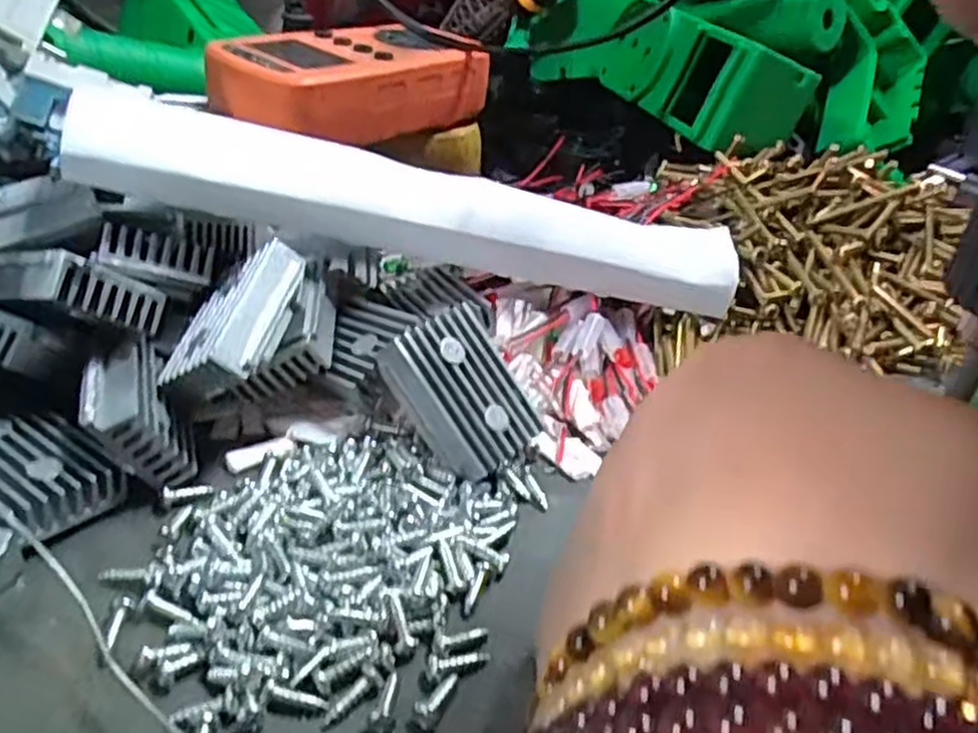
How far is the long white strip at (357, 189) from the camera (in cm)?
25.5
